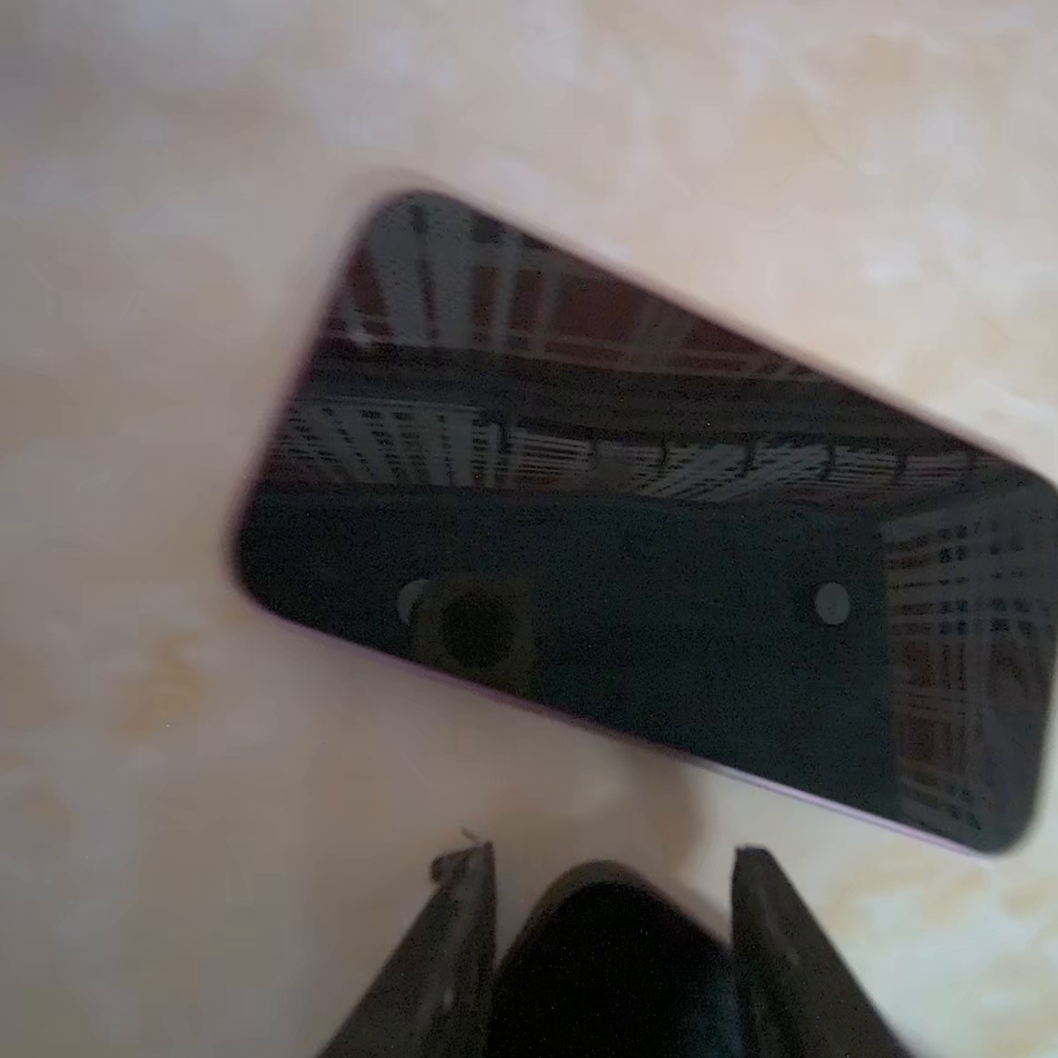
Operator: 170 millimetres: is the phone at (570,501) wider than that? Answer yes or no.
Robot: No
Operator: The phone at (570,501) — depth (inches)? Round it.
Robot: That's 4 inches.
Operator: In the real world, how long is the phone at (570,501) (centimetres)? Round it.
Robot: I'd say 14 centimetres.
